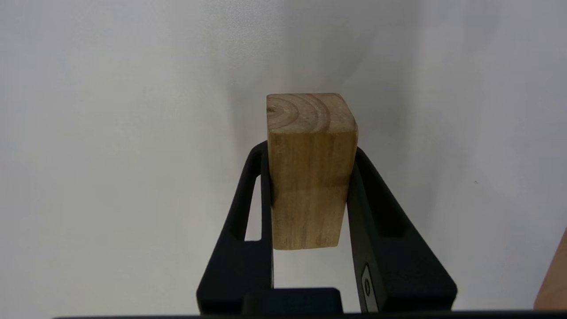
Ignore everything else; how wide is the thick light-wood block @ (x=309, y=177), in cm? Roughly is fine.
3
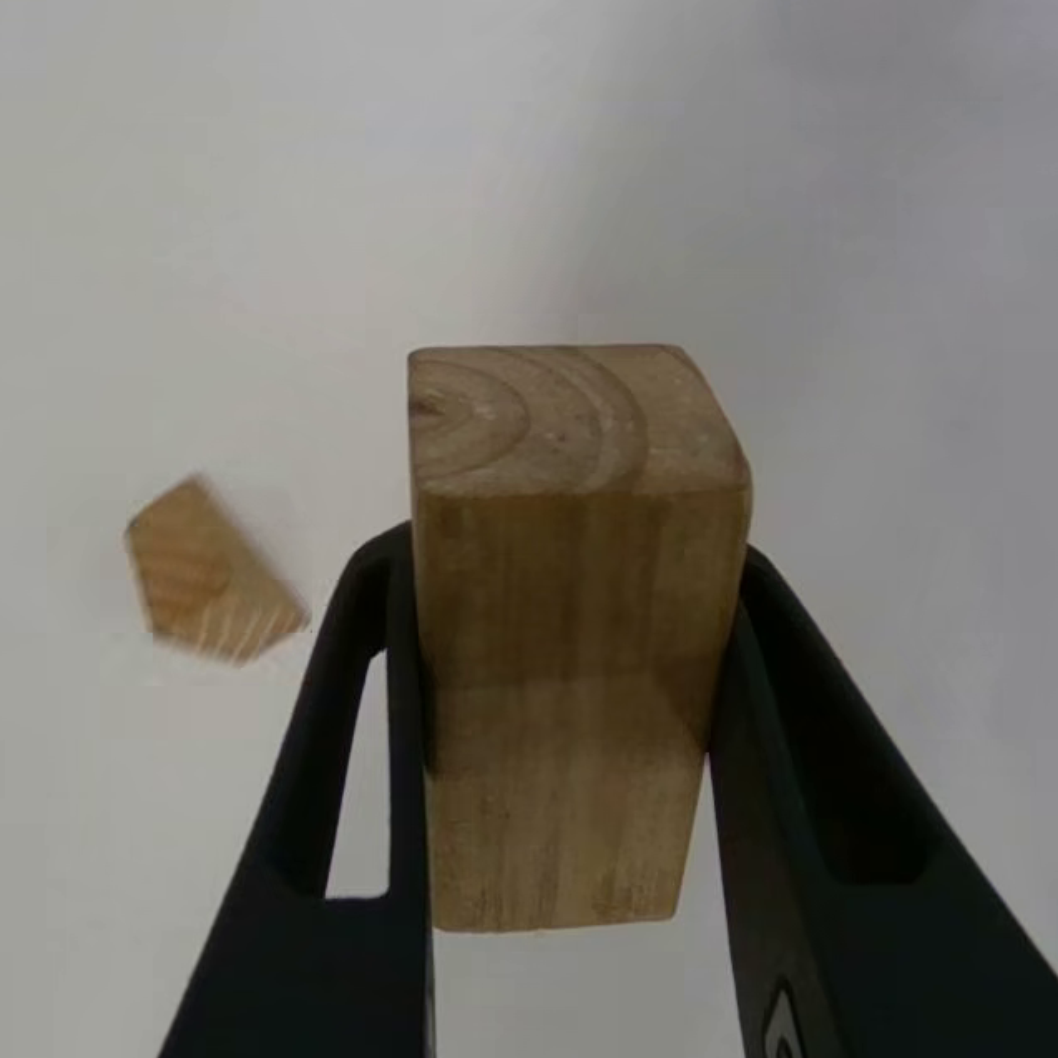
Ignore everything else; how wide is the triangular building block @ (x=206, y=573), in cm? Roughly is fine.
3
